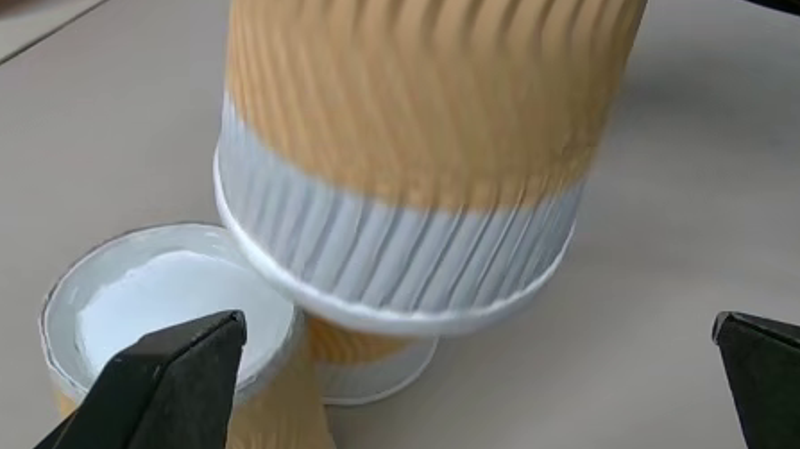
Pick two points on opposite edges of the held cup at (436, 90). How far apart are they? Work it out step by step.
Physical size: about 6.4 cm
Edges: (228, 75), (611, 103)
Size in pixels = sqrt((611 - 228)^2 + (103 - 75)^2) = 384 px
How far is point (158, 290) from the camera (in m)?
0.152
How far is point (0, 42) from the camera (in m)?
0.339
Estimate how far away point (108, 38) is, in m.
0.350
